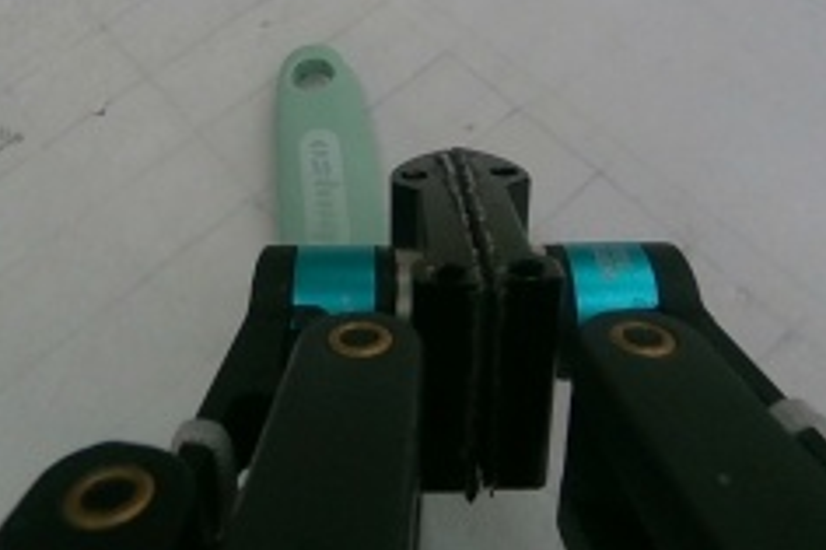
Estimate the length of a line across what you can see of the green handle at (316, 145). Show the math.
Actual size ≈ 1.8 cm
Endpoints: (278, 145), (372, 145)
Size in pixels = 372 − 278 = 94 px
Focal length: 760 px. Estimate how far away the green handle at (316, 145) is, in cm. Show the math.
Distance from the camera = focal length × actual size / size in pixels = 760 × 1.8 / 94 = 14.6 cm
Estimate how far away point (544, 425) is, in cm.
8.1
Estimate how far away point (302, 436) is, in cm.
5.9
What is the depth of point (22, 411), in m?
0.125
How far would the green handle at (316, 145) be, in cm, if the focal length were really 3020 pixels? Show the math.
Distance from the camera = focal length × actual size / size in pixels = 3020 × 1.8 / 94 = 57.8 cm
